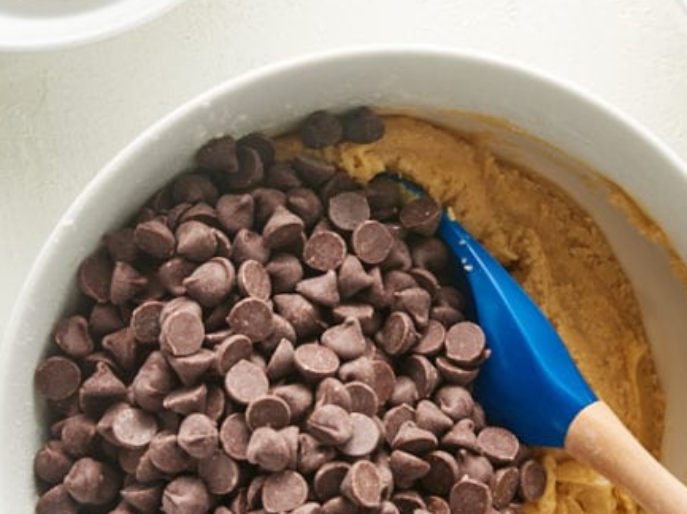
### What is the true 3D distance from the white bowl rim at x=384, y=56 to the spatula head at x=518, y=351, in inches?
Close to 3.5 inches.

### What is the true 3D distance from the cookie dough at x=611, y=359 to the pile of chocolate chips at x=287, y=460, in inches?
Close to 4.8 inches.

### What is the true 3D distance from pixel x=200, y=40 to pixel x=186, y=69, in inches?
Close to 0.4 inches.

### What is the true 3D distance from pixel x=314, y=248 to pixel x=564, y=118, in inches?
Close to 3.1 inches.

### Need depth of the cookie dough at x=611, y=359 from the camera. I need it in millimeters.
Roughly 654 millimeters.

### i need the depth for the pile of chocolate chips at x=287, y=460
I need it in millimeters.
Its depth is about 582 millimeters.

